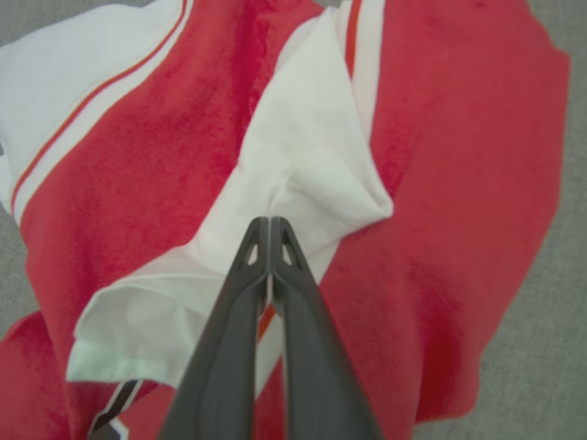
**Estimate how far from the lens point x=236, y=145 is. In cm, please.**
~11.9 cm.

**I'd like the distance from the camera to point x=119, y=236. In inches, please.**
~4.5 in.

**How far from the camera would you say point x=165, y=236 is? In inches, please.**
~4.7 in.

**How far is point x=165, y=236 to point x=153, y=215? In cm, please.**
~1.0 cm.

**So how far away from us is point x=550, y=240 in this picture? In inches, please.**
~5.0 in.

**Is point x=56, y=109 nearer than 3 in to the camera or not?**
No.

